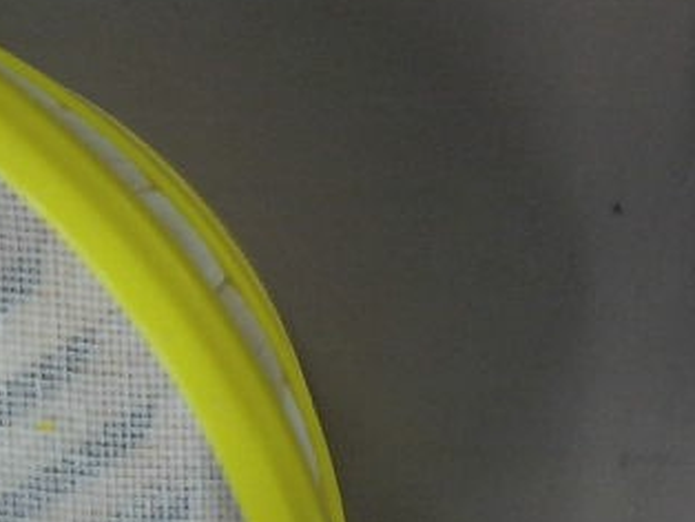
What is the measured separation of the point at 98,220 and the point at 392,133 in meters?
0.128

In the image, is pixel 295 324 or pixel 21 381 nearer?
pixel 21 381

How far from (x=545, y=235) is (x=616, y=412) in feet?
0.147

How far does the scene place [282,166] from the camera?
23.6 centimetres

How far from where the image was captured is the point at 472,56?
0.236 metres

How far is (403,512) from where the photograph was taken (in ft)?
0.801

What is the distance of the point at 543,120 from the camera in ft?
0.783

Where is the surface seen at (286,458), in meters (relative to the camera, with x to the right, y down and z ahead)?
(-0.007, 0.024, 0.122)

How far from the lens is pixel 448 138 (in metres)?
0.238

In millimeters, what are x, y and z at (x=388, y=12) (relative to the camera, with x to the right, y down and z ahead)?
(9, -55, 234)

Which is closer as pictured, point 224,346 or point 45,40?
point 224,346

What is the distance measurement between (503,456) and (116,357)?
0.349 ft

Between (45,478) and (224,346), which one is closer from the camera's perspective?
(224,346)

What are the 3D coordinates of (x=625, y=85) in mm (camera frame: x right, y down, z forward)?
(62, -39, 239)

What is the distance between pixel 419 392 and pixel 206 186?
6.9 centimetres

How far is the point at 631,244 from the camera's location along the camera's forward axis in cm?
24.2

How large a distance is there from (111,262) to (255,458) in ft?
0.094

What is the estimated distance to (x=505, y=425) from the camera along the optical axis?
0.244 meters

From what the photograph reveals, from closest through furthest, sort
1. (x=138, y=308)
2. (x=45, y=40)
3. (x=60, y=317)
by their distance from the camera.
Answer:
(x=138, y=308), (x=60, y=317), (x=45, y=40)

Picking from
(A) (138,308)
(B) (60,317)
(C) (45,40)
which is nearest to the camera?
(A) (138,308)

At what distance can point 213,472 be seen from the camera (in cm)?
17.5

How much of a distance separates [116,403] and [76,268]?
2.5 centimetres

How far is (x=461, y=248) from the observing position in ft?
0.787
